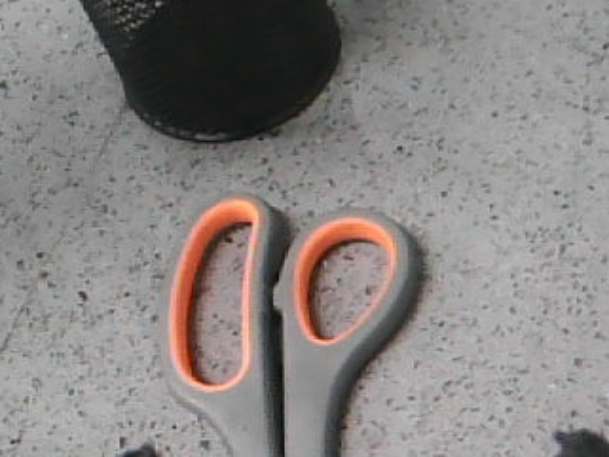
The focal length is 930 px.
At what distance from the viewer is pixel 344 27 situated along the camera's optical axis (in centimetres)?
34.8

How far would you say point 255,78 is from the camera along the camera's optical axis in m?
0.312

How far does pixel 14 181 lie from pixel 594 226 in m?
0.200

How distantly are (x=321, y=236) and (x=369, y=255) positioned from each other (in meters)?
0.017

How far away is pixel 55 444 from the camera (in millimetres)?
274

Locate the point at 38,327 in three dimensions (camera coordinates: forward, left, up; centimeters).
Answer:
(29.9, 8.3, -3.1)

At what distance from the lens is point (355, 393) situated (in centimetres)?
26.3

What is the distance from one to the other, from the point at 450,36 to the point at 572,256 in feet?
0.338

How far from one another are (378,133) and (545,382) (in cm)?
10.7

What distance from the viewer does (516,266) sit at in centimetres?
27.4

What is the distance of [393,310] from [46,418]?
108 millimetres

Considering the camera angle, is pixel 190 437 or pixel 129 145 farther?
pixel 129 145

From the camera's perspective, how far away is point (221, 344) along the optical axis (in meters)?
0.281

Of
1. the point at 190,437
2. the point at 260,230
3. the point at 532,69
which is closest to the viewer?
the point at 190,437

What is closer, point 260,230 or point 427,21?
point 260,230

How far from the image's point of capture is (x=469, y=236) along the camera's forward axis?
0.284 meters

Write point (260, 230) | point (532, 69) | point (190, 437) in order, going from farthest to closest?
point (532, 69) → point (260, 230) → point (190, 437)

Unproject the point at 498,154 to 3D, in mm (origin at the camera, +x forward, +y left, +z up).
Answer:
(300, -63, 24)

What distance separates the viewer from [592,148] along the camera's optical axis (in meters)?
0.292

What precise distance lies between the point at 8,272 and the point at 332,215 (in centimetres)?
11.1

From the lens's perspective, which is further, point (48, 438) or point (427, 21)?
point (427, 21)

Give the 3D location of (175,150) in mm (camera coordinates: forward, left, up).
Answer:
(330, 45, 27)

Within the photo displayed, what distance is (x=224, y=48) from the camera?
0.984ft
